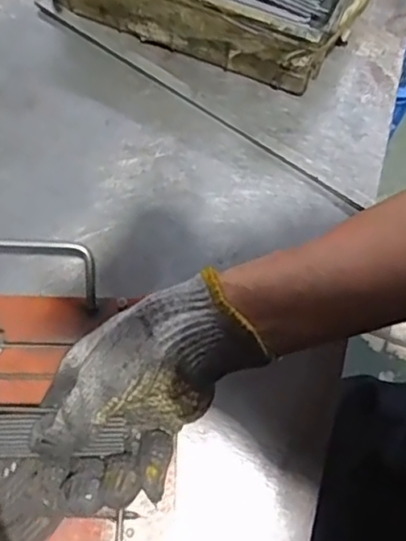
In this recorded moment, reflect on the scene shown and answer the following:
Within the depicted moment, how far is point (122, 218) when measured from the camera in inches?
17.87

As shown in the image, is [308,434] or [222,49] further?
[222,49]

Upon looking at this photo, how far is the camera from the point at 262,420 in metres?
0.41

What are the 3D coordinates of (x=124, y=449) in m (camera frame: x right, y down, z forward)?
(-0.044, 0.099, 0.350)

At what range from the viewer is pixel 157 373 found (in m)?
0.33

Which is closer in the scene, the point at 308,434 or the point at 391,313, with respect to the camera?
the point at 391,313

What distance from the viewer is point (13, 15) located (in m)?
0.51

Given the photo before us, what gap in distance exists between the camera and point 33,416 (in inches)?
14.65

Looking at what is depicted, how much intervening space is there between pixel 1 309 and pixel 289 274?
0.654 ft

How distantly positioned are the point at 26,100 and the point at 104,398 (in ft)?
0.87

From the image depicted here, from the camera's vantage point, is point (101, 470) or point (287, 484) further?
point (287, 484)

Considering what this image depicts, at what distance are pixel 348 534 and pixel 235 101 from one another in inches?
13.17

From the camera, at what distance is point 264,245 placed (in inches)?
17.62

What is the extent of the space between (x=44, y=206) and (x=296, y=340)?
0.699 ft

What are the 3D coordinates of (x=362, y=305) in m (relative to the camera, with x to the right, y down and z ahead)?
(0.088, 0.019, 0.348)

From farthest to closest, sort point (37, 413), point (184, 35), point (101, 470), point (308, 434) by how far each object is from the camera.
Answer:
point (184, 35), point (308, 434), point (37, 413), point (101, 470)

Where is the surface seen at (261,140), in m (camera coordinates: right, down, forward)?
(0.044, -0.098, 0.467)

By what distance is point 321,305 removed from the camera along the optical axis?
1.126 ft

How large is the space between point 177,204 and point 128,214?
1.45 inches

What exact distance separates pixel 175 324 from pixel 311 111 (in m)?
0.23

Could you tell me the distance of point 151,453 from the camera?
0.34m

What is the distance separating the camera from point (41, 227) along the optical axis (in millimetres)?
446

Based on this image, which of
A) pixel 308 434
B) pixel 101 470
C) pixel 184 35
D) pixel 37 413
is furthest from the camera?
pixel 184 35
